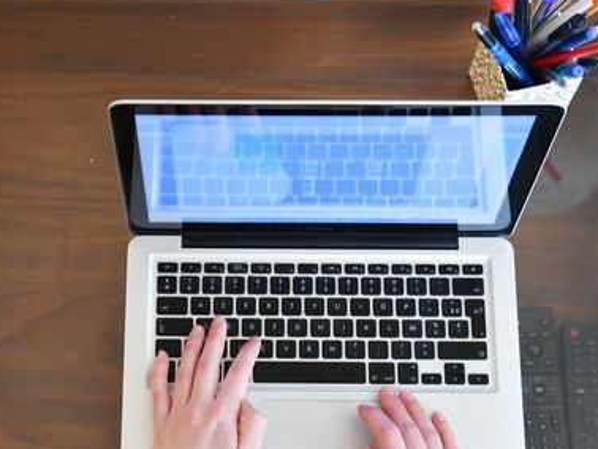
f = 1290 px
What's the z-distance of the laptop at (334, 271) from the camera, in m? Maybe 1.075 meters.
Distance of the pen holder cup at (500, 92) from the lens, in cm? Somewhere near 106.6 centimeters.
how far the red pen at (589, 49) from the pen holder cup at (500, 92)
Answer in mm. It comes to 77 millimeters.
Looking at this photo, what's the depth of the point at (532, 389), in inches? The camera is 42.0 inches from the point at (532, 389).
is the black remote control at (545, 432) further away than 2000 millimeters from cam no
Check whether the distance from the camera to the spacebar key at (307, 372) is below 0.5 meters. no
